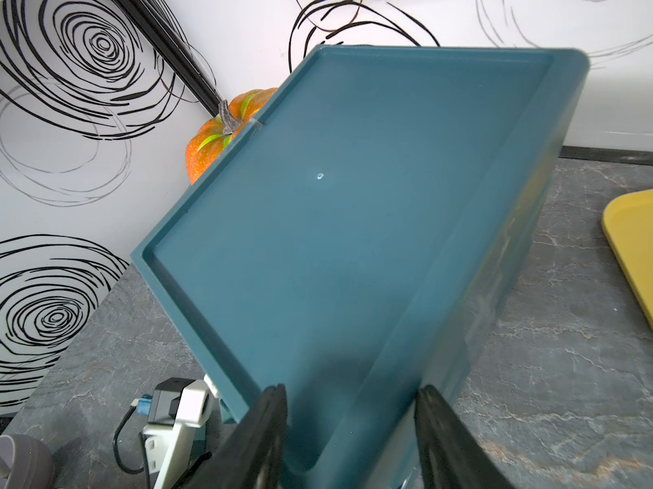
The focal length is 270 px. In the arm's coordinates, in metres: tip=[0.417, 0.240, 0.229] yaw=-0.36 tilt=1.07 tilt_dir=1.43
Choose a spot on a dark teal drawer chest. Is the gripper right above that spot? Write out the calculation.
Dark teal drawer chest: at (369, 212)
Where the gripper would land: (351, 399)
Offset right in the image ≈ 0.010 m
Offset up in the image ≈ 0.069 m
Image right, in the arm's axes = (cos(yaw), sin(yaw)) = (cos(-0.36), sin(-0.36)) = (0.936, -0.352)
Image up, in the arm's axes = (-sin(yaw), cos(yaw)) = (0.352, 0.936)
Move = offset right × image right + offset up × image up = 0.010 × (0.936, -0.352) + 0.069 × (0.352, 0.936) = (0.034, 0.061) m
Goal = tip + move = (0.417, 0.240) + (0.034, 0.061) = (0.451, 0.301) m
Length of the move = √(0.034² + 0.061²) = 0.070 m
Lined up (within 0.02 m)? 0.070 ≥ 0.02, so no
